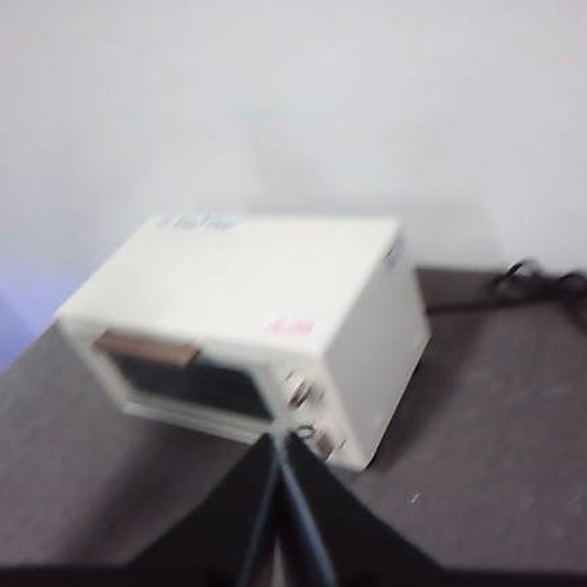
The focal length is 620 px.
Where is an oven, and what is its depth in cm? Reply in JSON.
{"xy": [259, 330], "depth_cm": 57.9}
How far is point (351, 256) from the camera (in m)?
0.62
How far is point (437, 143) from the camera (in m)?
0.76
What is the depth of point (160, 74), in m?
0.87
